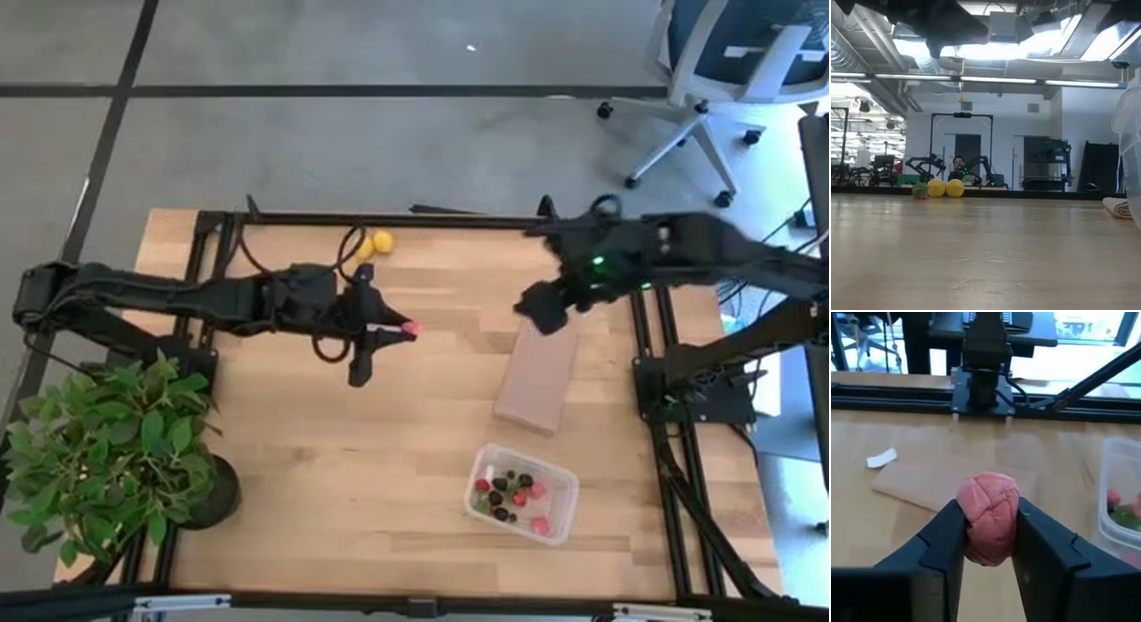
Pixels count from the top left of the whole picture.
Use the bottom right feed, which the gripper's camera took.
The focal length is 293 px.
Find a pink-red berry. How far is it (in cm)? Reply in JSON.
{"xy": [988, 516], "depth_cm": 9.5}
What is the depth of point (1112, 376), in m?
0.53
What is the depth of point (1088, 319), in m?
2.90
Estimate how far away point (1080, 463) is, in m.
0.50
